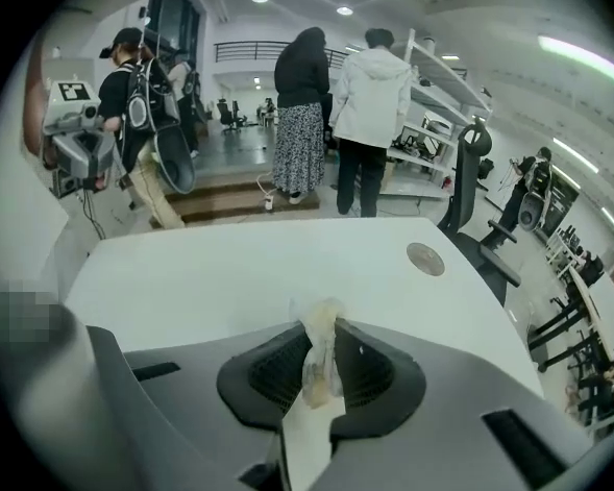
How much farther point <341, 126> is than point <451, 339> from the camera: 898 millimetres.
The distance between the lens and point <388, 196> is 2080 millimetres.
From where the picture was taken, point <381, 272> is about 162 millimetres away.
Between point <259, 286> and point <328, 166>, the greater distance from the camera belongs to point <328, 166>.
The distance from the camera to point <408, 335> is 113 millimetres.
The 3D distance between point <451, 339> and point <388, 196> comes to 2382 millimetres.
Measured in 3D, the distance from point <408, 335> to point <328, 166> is 2496 millimetres.
